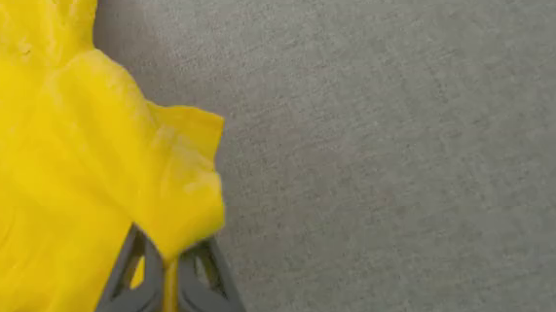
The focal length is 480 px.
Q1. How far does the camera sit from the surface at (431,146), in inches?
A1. 7.7 in

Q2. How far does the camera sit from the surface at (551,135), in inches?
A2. 7.5 in

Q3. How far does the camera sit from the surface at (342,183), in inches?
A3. 7.7 in

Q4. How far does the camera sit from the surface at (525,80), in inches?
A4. 7.9 in

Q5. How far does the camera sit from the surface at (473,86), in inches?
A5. 8.0 in

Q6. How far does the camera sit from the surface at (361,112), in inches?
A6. 8.1 in

